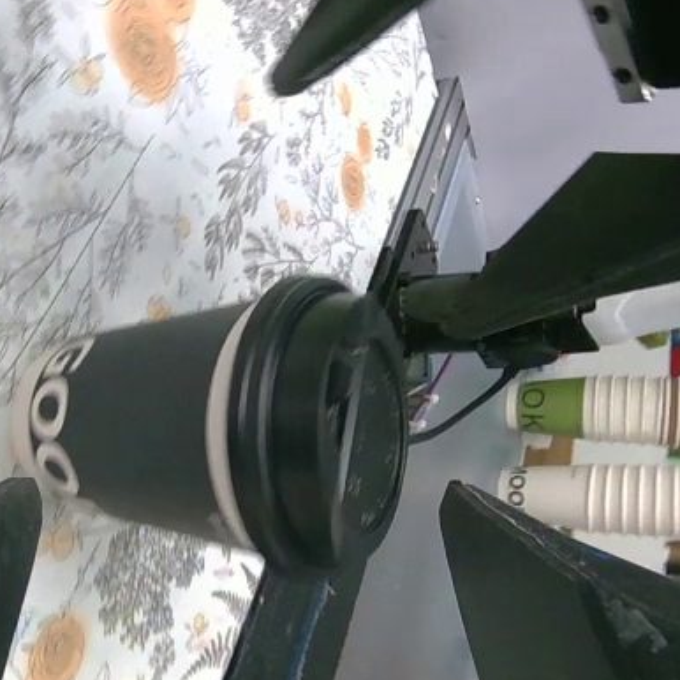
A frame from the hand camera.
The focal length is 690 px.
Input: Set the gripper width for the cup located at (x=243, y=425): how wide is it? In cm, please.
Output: ~7.1cm
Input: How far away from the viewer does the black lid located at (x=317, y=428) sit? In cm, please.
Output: ~16.7cm
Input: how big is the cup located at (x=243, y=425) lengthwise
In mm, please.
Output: ~122mm
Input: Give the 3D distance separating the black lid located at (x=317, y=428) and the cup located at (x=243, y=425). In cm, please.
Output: ~1.8cm
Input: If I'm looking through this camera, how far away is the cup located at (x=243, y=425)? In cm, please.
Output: ~17.0cm
